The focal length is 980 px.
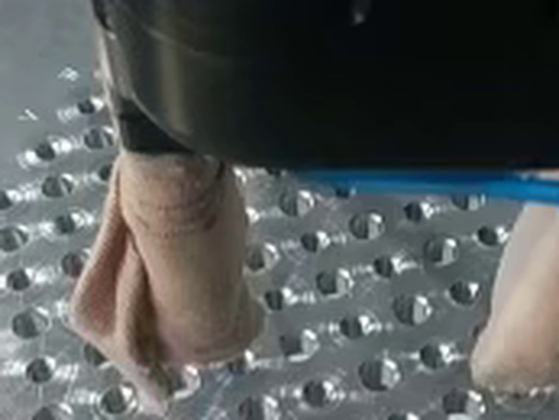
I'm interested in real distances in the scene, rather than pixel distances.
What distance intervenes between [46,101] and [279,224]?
0.275 ft

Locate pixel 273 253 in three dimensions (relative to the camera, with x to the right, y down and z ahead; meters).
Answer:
(-0.002, 0.011, 0.245)

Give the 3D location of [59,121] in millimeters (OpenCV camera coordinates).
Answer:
(-62, -25, 282)

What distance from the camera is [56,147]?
27.5 centimetres

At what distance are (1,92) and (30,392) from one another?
10.5 cm

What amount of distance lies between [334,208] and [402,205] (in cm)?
1.8

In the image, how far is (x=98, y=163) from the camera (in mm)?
270

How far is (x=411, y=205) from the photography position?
0.830 feet

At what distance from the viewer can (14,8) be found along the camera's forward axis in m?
0.318

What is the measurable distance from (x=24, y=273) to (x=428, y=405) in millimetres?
105

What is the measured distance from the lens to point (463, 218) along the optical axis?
0.249m

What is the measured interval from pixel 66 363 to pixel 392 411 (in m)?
0.075

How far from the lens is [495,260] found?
23.9cm

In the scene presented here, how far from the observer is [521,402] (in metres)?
0.211

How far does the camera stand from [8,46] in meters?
0.306

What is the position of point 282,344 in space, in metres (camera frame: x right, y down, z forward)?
(0.001, 0.031, 0.228)

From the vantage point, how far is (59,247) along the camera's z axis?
25.0cm

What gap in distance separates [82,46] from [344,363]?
13.9cm
